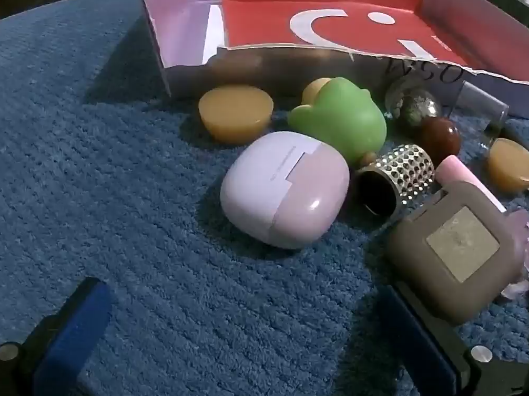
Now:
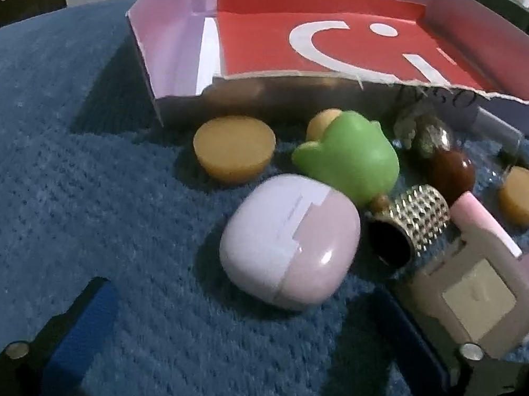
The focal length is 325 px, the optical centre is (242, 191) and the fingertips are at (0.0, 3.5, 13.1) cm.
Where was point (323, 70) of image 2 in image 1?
[318, 46]
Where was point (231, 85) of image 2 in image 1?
[233, 56]
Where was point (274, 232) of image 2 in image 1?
[269, 177]
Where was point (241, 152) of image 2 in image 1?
[241, 114]
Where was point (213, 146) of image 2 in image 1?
[216, 108]
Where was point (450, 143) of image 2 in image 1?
[437, 112]
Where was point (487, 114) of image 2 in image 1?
[473, 87]
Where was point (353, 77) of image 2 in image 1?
[345, 50]
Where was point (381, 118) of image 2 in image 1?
[372, 89]
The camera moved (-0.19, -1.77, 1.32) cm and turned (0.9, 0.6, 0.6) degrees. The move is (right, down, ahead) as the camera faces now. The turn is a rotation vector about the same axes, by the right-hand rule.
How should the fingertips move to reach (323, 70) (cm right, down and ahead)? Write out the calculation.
In image 1: (318, 46)
Lens distortion: too large to triangulate
Depth ≈ 22.8 cm
Right of the camera ≈ 6.1 cm
Down from the camera ≈ -9.2 cm
From the fingertips = (right, down, depth) − fingertips = (6.1, -9.2, 22.8) − (0.0, 3.5, 13.1) = (6.1, -12.7, 9.7) cm
Between the fingers? no
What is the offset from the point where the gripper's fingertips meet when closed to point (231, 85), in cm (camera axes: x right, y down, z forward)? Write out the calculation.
In image 1: (233, 56)
Lens distortion: too large to triangulate
Depth ≈ 14.5 cm
Right of the camera ≈ -0.5 cm
Down from the camera ≈ -4.9 cm
From the fingertips = (right, down, depth) − fingertips = (-0.5, -4.9, 14.5) − (0.0, 3.5, 13.1) = (-0.5, -8.4, 1.4) cm
Between the fingers? no
